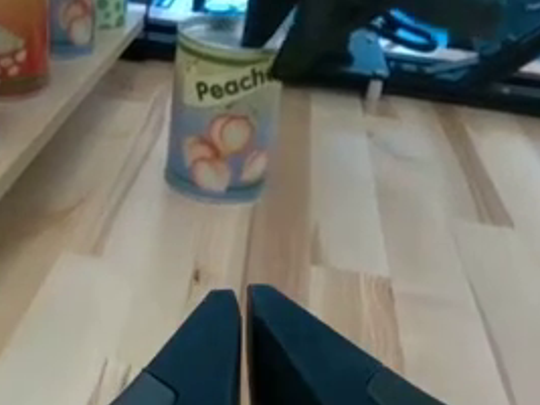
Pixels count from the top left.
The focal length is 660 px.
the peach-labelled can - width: 6.3 cm
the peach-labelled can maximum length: 11.0 cm
